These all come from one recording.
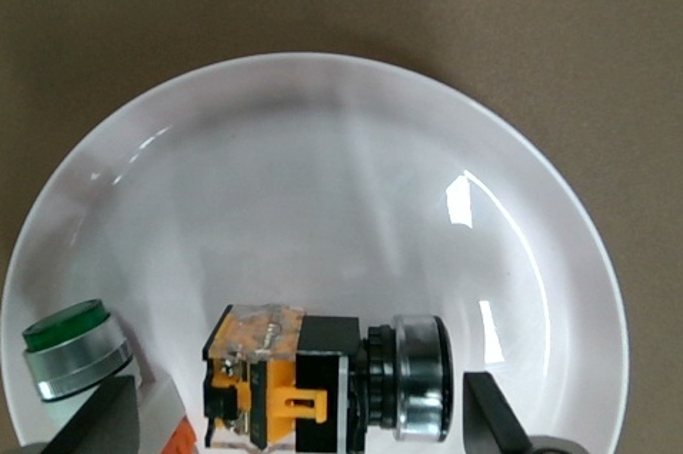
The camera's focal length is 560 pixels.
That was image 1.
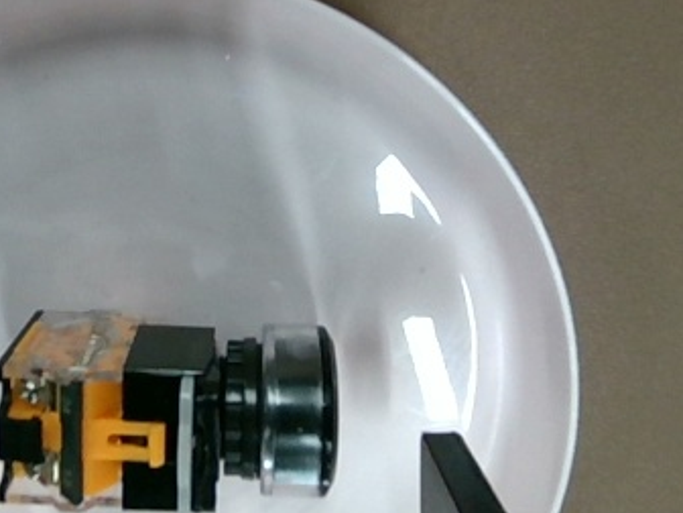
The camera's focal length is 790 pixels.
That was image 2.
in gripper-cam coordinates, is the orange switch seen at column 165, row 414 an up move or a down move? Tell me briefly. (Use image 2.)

Up, toward the orange switch seen at column 165, row 414.

